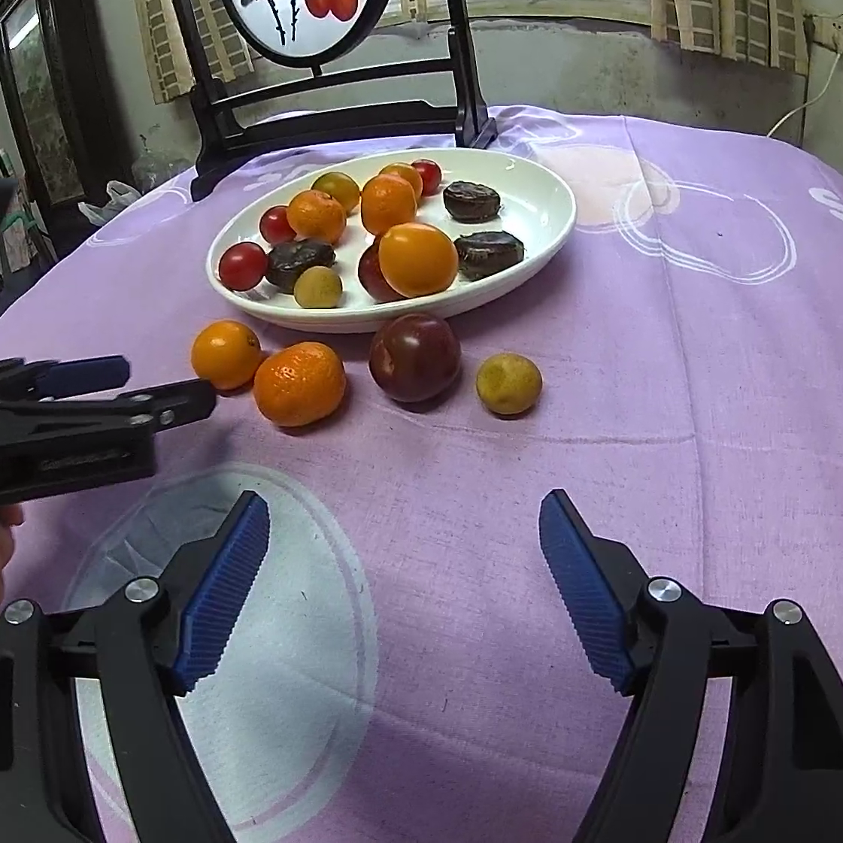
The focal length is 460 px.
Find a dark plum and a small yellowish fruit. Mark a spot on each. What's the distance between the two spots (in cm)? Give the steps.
Dark plum: pixel (413, 358), depth ≈ 19.7 cm
Small yellowish fruit: pixel (507, 384), depth ≈ 19.3 cm
Offset in the image plane ≈ 4.1 cm
Depth offset = 19.7 − 19.3 = 0.4 cm
Straight-line distance = √(offset in the image plane² + depth offset²) = √(4.1² + 0.4²) = 4.1 cm
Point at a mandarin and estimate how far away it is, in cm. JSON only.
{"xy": [300, 384], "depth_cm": 19.7}
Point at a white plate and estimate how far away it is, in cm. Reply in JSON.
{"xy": [546, 196], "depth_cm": 30.7}
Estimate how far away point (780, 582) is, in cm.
11.7
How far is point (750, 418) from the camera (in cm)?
16.9
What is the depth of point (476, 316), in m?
0.255
